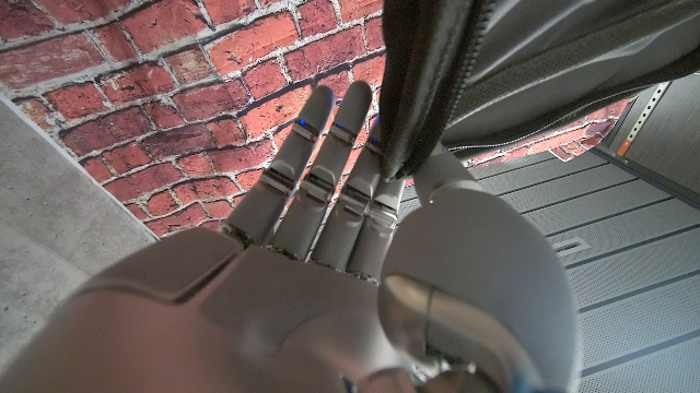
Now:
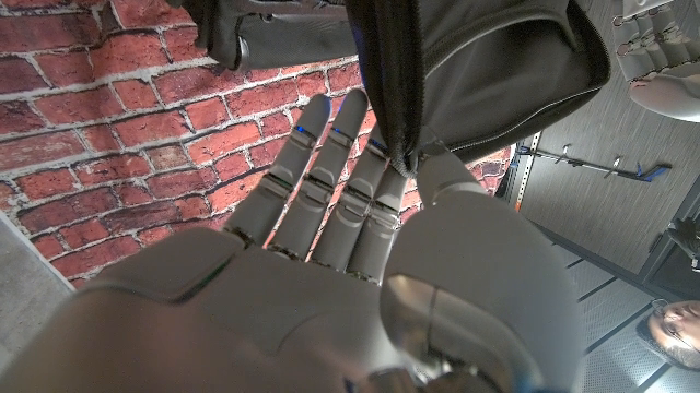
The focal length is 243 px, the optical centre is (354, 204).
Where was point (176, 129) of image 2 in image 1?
[191, 23]
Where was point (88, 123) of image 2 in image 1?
[98, 23]
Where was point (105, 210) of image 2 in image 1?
[141, 133]
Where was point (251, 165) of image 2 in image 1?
[287, 79]
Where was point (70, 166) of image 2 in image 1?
[94, 80]
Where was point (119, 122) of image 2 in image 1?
[128, 18]
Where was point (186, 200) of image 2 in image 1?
[218, 123]
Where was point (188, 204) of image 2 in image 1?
[221, 129]
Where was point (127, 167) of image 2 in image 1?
[150, 81]
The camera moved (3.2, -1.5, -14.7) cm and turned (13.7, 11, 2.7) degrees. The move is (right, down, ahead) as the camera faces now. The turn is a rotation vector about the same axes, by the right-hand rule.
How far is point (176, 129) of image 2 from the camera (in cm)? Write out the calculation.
Same point in image 1: (191, 23)
Lens distortion: small, but non-square pixels can throw off triangulation
Estimated depth: about 58.7 cm
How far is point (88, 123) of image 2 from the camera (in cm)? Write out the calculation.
Same point in image 1: (98, 23)
Lens distortion: small, but non-square pixels can throw off triangulation
Estimated depth: about 58.0 cm
